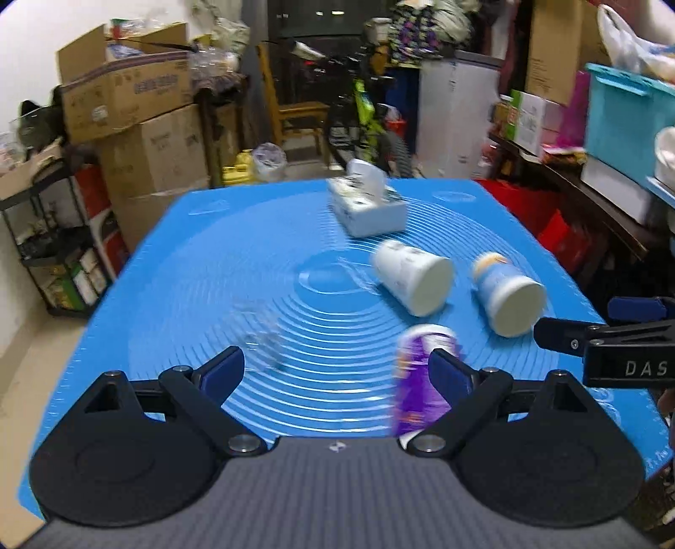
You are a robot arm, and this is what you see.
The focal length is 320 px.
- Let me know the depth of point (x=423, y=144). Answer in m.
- about 1.84 m
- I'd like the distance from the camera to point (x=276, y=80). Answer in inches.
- about 88 in
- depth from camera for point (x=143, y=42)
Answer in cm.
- about 83 cm
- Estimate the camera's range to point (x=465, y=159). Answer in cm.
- about 144 cm
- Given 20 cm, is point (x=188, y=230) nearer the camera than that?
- no
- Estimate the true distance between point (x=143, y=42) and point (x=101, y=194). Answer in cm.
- about 66 cm
